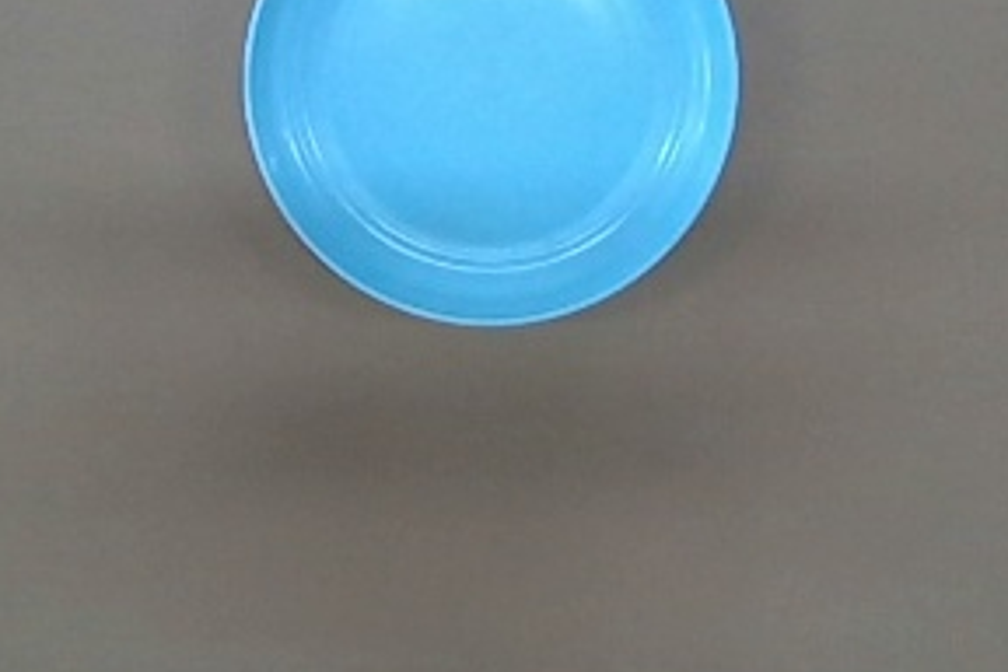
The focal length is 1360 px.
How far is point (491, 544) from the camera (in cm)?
61.4
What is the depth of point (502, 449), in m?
0.60
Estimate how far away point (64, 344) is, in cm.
59.1
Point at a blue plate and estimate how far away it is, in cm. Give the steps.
Location: (491, 82)
Edges: (243, 82), (740, 82)
Size in pixels = 740 - 243 = 497 px
True size ≈ 19.9 cm
Distance from the camera = focal length * true size / size in pixels = 1360 * 19.9 / 497 = 54.5 cm
